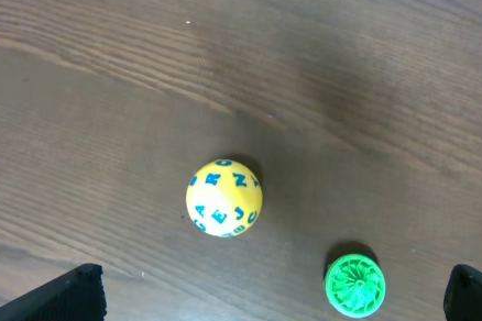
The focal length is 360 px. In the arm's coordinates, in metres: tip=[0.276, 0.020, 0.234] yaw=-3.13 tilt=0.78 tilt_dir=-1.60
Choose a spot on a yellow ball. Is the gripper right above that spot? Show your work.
Yellow ball: at (225, 190)
Where the gripper would land: (255, 278)
Offset right in the picture ~ -0.027 m
Offset up in the picture ~ 0.067 m
Picture right, in the arm's axes = (cos(yaw), sin(yaw)) = (cos(-3.13), sin(-3.13)) = (-1.000, -0.012)
Picture up, in the arm's axes = (-sin(yaw), cos(yaw)) = (0.012, -1.000)
Move = offset right * picture right + offset up * picture up = -0.027 * (-1.000, -0.012) + 0.067 * (0.012, -1.000) = (0.028, -0.067) m
Goal = tip + move = (0.276, 0.020) + (0.028, -0.067) = (0.304, -0.047) m
Distance to move = sqrt(0.028**2 + (-0.067)**2) = 0.073 m
Lined up (within 0.02 m)? 0.073 >= 0.02, so no
